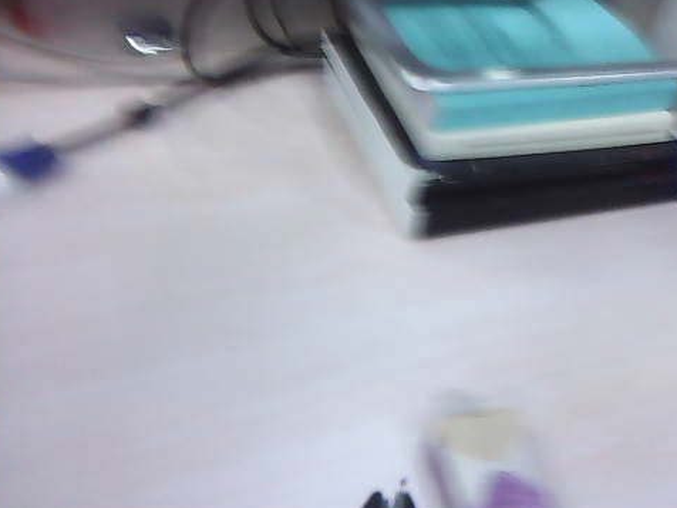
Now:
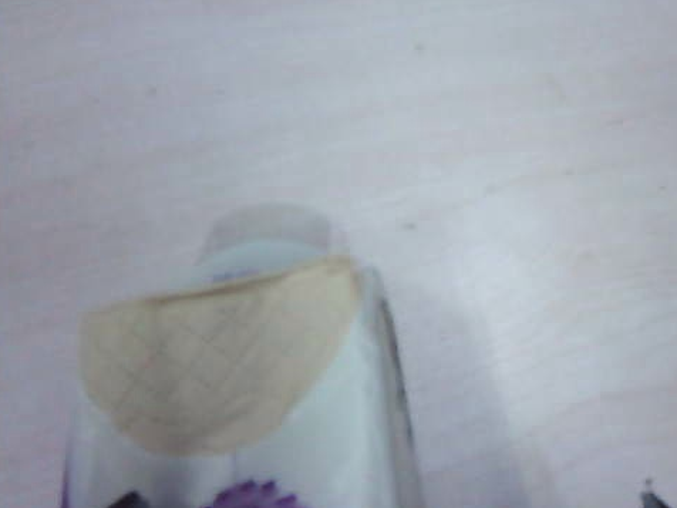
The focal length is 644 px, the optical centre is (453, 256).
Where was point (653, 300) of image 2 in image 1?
[602, 418]
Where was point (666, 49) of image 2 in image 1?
[594, 315]
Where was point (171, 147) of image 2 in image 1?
[419, 358]
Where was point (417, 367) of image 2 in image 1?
[527, 442]
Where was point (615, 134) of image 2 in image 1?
[580, 352]
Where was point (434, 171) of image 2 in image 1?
[517, 368]
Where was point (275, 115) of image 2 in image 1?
[453, 345]
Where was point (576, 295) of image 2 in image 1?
[576, 416]
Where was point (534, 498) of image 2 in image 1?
[573, 484]
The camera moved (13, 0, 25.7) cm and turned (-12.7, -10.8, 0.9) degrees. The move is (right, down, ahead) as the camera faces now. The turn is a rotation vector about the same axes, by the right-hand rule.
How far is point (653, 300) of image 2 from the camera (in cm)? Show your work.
Same point in image 1: (602, 418)
Lens distortion: small
Corrected for the turn = (602, 418) rotated by (12.7, 10.8, -0.9) degrees = (732, 274)
Disparity in x = 732 − 653 = 79 px
Pixels from centre = 732 − 453 = 279 px
Depth = (focal length × move right − pixels from centre × move ahead) ÷ disparity = (644 × 13 − 279 × 25.7) ÷ 79 = (8372 − 7170.3) ÷ 79 = 1201.7 ÷ 79 = 15.2 cm
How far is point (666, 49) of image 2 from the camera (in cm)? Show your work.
Same point in image 1: (594, 315)
Lens distortion: small
Corrected for the turn = (594, 315) rotated by (12.7, 10.8, -0.9) degrees = (730, 167)
Disparity in y = 167 − 49 = 118 px
Pixels from centre = 167 − 256 = -89 px
Depth = (focal length × move down − pixels from centre × move ahead) ÷ disparity = (644 × 0 − (-89) × 25.7) ÷ 118 = (0 − (-2287.3)) ÷ 118 = 2287.3 ÷ 118 = 19.4 cm
